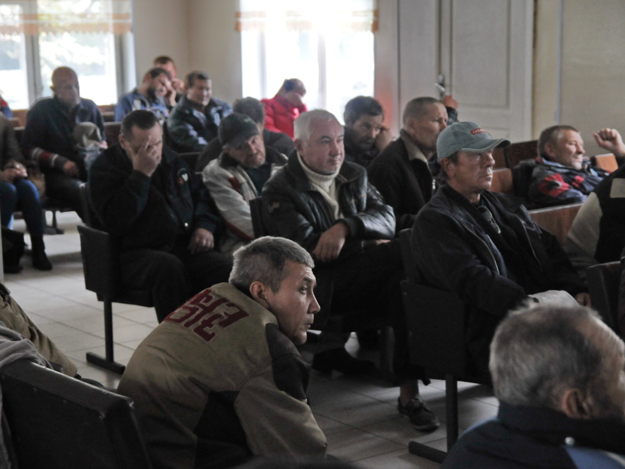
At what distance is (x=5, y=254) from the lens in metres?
5.58

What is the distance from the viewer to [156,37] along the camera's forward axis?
10.4 meters

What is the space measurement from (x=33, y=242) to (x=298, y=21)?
14.6ft

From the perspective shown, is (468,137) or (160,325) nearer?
(160,325)

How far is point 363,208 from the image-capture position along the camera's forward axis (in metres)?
3.44

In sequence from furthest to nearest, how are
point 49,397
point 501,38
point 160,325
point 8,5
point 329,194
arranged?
1. point 8,5
2. point 501,38
3. point 329,194
4. point 160,325
5. point 49,397

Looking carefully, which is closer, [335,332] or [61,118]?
[335,332]

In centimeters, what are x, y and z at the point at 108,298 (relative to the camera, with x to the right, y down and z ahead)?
(-86, 27, 361)

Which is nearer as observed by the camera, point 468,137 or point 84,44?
point 468,137

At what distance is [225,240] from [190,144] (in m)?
2.62

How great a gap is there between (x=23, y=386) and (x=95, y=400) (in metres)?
0.22

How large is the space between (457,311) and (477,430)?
136cm

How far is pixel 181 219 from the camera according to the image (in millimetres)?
3711

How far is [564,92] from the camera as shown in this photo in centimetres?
624

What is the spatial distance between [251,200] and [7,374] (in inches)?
76.4

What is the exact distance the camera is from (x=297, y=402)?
5.49ft

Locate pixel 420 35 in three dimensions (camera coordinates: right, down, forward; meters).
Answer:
(0.93, -1.71, 7.41)

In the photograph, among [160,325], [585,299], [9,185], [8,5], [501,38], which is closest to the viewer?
[160,325]

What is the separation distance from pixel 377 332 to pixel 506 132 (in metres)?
3.37

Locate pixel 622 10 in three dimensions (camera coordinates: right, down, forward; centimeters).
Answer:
(209, -151, 582)

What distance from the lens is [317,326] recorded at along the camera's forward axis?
3149 mm

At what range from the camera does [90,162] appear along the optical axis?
5.90 metres

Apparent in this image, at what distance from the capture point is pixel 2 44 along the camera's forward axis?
390 inches
